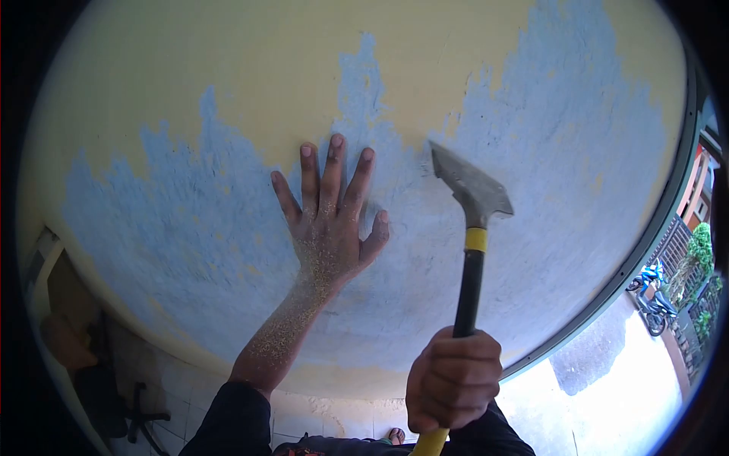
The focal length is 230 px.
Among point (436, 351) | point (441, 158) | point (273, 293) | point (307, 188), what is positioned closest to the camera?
point (436, 351)

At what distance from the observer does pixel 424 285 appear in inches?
14.24

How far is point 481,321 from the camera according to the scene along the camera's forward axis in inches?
18.49

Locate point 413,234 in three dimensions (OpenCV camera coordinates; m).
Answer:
(0.051, 0.016, 0.294)

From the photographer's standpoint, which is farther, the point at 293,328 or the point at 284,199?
the point at 293,328

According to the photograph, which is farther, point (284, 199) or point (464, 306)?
point (284, 199)

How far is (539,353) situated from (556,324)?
1.189 ft

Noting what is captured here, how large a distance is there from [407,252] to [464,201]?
13.4 cm

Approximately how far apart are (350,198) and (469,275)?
0.13 metres

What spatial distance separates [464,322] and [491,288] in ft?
0.88

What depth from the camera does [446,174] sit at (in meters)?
0.20

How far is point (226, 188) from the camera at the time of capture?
0.24 meters

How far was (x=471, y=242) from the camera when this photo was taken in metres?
0.19

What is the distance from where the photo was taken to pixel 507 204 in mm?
213

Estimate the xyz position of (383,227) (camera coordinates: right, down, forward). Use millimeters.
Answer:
(11, 6, 255)

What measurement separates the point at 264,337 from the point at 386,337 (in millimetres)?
295

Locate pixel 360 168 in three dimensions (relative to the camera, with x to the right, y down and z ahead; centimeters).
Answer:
(-1.2, -5.2, 22.3)

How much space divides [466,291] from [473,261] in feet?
0.08

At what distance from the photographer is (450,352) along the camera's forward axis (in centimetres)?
14.6

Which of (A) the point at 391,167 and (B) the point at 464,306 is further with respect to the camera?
(A) the point at 391,167

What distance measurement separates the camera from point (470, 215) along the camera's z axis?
0.20m

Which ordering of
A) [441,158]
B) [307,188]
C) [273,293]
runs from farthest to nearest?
1. [273,293]
2. [307,188]
3. [441,158]

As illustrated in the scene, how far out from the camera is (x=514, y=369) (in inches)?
35.46
